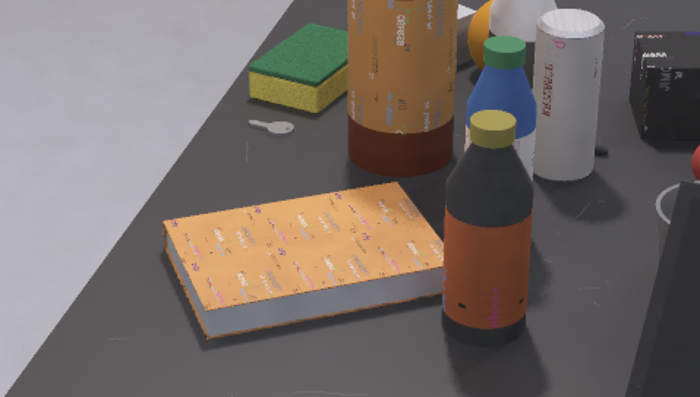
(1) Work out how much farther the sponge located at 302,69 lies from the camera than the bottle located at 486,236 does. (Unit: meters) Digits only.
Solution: 0.36
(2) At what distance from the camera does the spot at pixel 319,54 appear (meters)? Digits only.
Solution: 1.44
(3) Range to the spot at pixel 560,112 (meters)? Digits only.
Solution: 1.27
